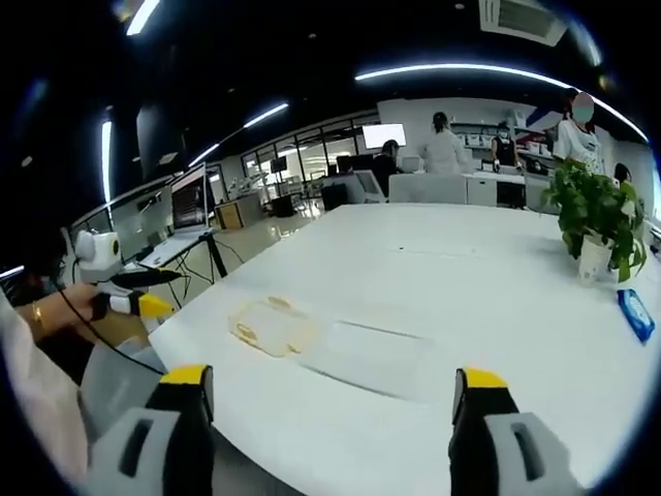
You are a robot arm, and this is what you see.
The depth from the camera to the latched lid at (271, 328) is 387 mm.
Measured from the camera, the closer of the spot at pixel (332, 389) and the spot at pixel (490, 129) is the spot at pixel (332, 389).
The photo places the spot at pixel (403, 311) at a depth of 364 mm.
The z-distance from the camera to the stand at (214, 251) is 847 mm.
